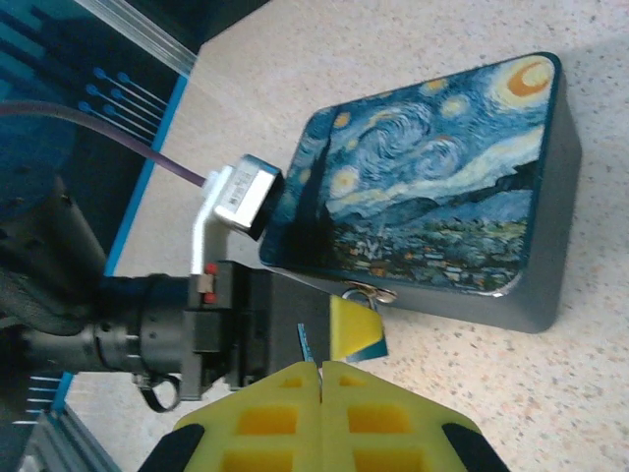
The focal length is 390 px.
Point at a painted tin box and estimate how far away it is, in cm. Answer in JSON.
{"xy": [430, 189], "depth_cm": 19.4}
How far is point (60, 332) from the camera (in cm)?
19.7
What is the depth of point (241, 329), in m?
0.206
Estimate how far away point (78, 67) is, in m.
0.698
